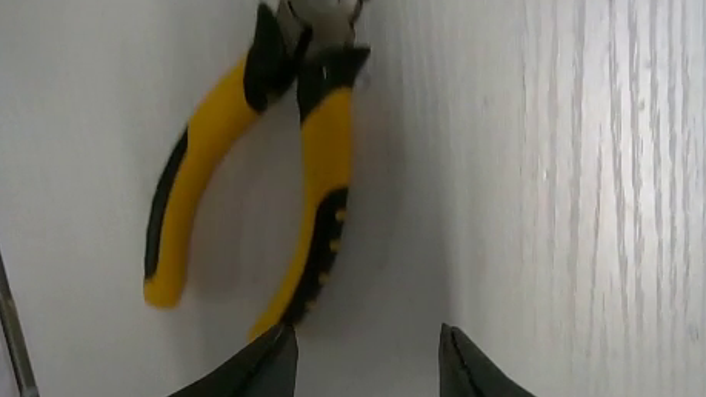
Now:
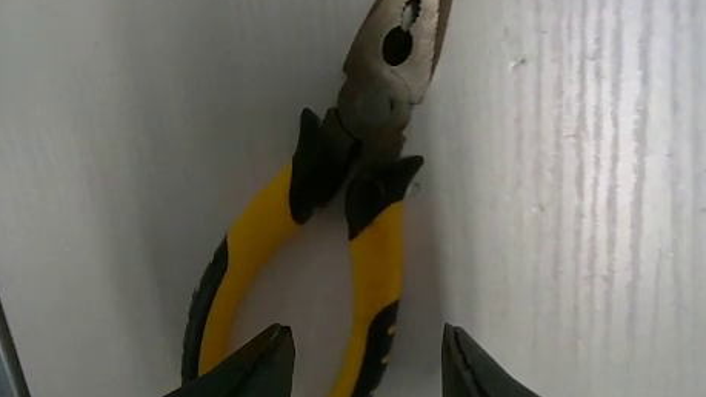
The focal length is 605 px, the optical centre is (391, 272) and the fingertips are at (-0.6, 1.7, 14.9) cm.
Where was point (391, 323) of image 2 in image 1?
[339, 208]
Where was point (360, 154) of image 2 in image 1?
[310, 41]
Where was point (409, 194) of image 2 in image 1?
[361, 84]
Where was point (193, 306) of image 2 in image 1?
[156, 194]
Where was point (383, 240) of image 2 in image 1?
[331, 123]
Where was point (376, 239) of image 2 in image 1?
[324, 121]
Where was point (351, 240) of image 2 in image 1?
[302, 124]
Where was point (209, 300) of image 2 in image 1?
[170, 185]
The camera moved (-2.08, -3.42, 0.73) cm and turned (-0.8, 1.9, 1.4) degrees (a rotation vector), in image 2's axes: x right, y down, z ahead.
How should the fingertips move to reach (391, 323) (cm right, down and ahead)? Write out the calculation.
In image 1: (339, 208)
Lens distortion: small
Without the rotation = (339, 208) rotated by (0.8, -1.9, -1.4) degrees = (317, 201)
Parallax in y = 201 - 323 = -122 px
Pixels from centre = 201 - 272 = -71 px
Depth = (focal length * move down - pixels from centre * move ahead) / parallax = (605 * (-3.42) - (-71) * 0.73) / (-122) = (-2069.1 - (-51.83)) / (-122) = -2017.27 / (-122) = 16.5 cm
Right of the camera = (x - centre x) * depth / focal length = (391 - 391) * 16.5 / 605 = 0.0 cm
Down from the camera = (y - centre y) * depth / focal length = (323 - 272) * 16.5 / 605 = 1.4 cm
Offset = (right, down, depth) - fingertips = (0.0, 1.4, 16.5) - (-0.6, 1.7, 14.9) = (0.6, -0.3, 1.6) cm
Between the fingers? maybe
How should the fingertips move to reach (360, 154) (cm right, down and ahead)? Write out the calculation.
In image 1: (310, 41)
Lens distortion: small
Without the rotation = (310, 41) rotated by (0.8, -1.9, -1.4) degrees = (283, 32)
Parallax in y = 32 - 154 = -122 px
Pixels from centre = 32 - 272 = -240 px
Depth = (focal length * move down - pixels from centre * move ahead) / parallax = (605 * (-3.42) - (-240) * 0.73) / (-122) = (-2069.1 - (-175.2)) / (-122) = -1893.9 / (-122) = 15.5 cm
Right of the camera = (x - centre x) * depth / focal length = (360 - 391) * 15.5 / 605 = -0.8 cm
Down from the camera = (y - centre y) * depth / focal length = (154 - 272) * 15.5 / 605 = -3.0 cm
Offset = (right, down, depth) - fingertips = (-0.8, -3.0, 15.5) - (-0.6, 1.7, 14.9) = (-0.2, -4.7, 0.6) cm
Between the fingers? no
